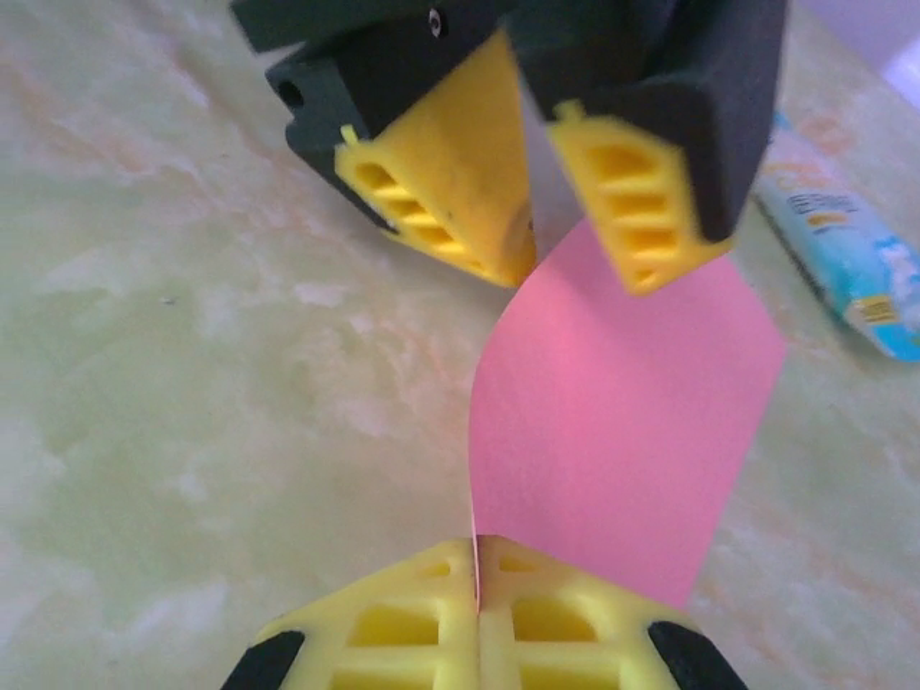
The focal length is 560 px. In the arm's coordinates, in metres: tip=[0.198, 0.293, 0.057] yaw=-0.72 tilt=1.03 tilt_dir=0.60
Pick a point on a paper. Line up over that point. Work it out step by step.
Paper: pixel (618, 408)
Spot straight below the gripper: (398, 602)
Offset right in the picture ≈ 0.062 m
Offset up in the picture ≈ 0.055 m
Picture right, in the arm's axes = (cos(yaw), sin(yaw)) = (cos(-0.72), sin(-0.72)) = (0.752, -0.659)
Picture up, in the arm's axes = (-sin(yaw), cos(yaw)) = (0.659, 0.752)
Move = offset right · picture right + offset up · picture up = 0.062 · (0.752, -0.659) + 0.055 · (0.659, 0.752) = (0.083, 0.001) m
New position = tip + move = (0.198, 0.293) + (0.083, 0.001) = (0.281, 0.294) m
Distance to move = √(0.083² + 0.001²) = 0.083 m
Lined up before moving (within 0.02 m)? 0.083 ≥ 0.02, so no
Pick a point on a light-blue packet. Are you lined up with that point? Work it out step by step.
Light-blue packet: pixel (864, 269)
Spot straight below the gripper: (398, 602)
Offset right in the picture ≈ 0.200 m
Offset up in the picture ≈ 0.138 m
Picture right, in the arm's axes = (cos(yaw), sin(yaw)) = (cos(-0.72), sin(-0.72)) = (0.752, -0.659)
Picture up, in the arm's axes = (-sin(yaw), cos(yaw)) = (0.659, 0.752)
Move = offset right · picture right + offset up · picture up = 0.200 · (0.752, -0.659) + 0.138 · (0.659, 0.752) = (0.241, -0.028) m
New position = tip + move = (0.198, 0.293) + (0.241, -0.028) = (0.439, 0.265) m
Distance to move = √(0.241² + (-0.028)²) = 0.243 m
Lined up (within 0.02 m)? 0.243 ≥ 0.02, so no
